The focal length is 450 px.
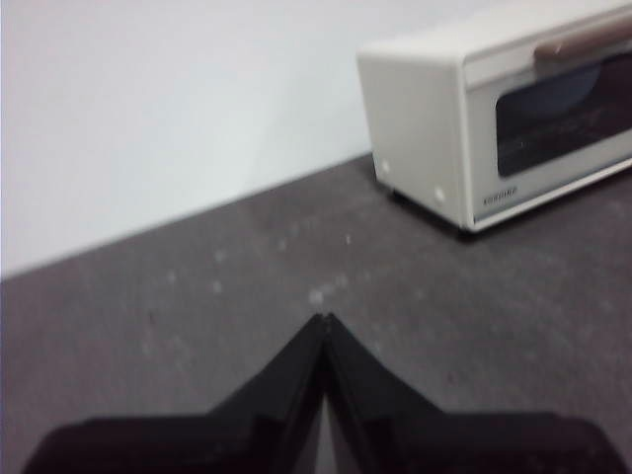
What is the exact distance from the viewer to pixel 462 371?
34.3 cm

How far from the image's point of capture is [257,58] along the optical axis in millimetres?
688

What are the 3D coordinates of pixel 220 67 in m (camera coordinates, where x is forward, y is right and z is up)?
(0.674, -0.154, 0.255)

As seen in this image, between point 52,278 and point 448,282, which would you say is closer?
point 448,282

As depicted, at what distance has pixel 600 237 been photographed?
449 millimetres

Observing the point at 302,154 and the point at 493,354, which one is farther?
the point at 302,154

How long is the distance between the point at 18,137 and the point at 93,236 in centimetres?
17.2

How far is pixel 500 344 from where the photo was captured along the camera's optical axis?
0.36 m

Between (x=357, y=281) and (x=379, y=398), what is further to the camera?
(x=357, y=281)

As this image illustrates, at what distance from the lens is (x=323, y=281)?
489 mm

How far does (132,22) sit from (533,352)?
62.7 centimetres

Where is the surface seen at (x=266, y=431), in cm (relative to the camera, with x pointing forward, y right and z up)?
(6.2, -0.8, -2.7)

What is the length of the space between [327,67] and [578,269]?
1.631 feet

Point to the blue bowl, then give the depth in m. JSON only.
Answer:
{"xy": [553, 87], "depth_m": 0.422}

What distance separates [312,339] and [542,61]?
398 mm

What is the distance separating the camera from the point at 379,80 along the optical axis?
518 mm

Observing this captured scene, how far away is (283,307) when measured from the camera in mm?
465

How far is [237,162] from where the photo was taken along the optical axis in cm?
74.2
